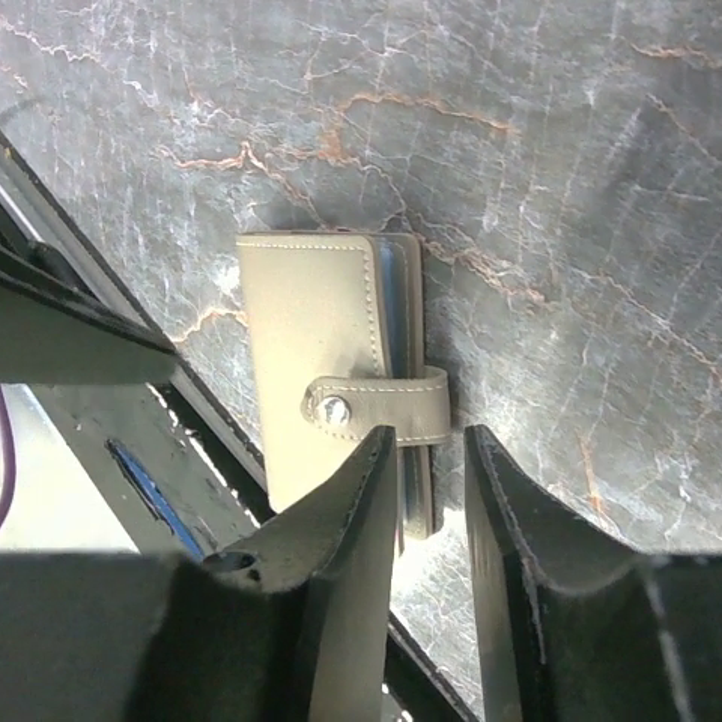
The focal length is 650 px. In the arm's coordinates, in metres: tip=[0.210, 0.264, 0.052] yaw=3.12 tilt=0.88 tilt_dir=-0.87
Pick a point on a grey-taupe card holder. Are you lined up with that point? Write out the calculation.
Grey-taupe card holder: pixel (330, 285)
Where the gripper would land if lowered straight down: (532, 390)
Gap right in the picture ≈ -0.061 m
Gap up in the picture ≈ 0.026 m
Picture right, in the arm's axes = (cos(yaw), sin(yaw)) = (cos(3.12), sin(3.12)) = (-1.000, 0.022)
Picture up, in the arm's axes = (-sin(yaw), cos(yaw)) = (-0.022, -1.000)
Move = gap right × picture right + gap up × picture up = -0.061 × (-1.000, 0.022) + 0.026 × (-0.022, -1.000) = (0.060, -0.027) m
New position = tip + move = (0.210, 0.264) + (0.060, -0.027) = (0.270, 0.237) m
Distance to move = √(0.060² + (-0.027)²) = 0.066 m
Lined up (within 0.02 m)? 0.066 ≥ 0.02, so no
